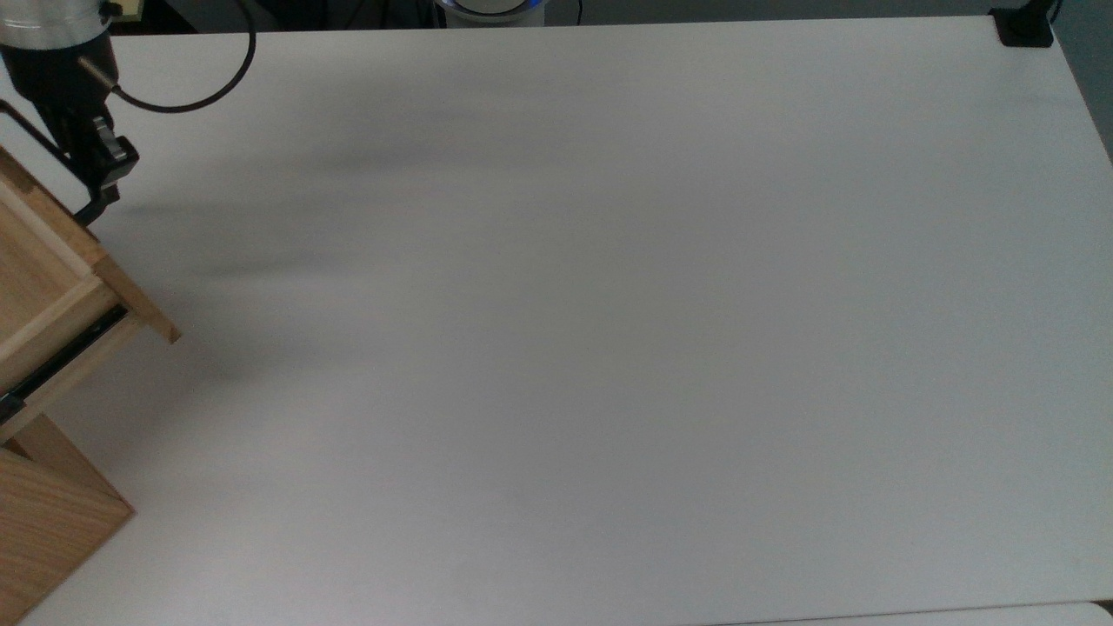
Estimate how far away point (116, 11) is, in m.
0.567
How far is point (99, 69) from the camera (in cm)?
58.9
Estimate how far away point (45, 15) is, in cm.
52.7
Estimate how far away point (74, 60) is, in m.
0.577
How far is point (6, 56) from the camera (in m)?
0.557
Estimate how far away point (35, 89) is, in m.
0.573
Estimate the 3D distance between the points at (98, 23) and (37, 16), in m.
0.043
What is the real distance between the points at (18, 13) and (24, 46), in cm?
2.6
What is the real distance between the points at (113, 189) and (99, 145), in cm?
6.2
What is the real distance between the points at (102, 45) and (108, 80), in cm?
2.8
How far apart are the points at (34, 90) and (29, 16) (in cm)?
6.8
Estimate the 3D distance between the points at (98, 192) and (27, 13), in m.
0.196
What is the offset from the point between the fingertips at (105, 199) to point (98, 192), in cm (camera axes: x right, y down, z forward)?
0.6, -0.3, -2.1
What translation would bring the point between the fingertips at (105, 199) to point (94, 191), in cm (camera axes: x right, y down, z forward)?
0.4, -0.3, -2.4
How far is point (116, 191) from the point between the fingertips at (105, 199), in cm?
2.5
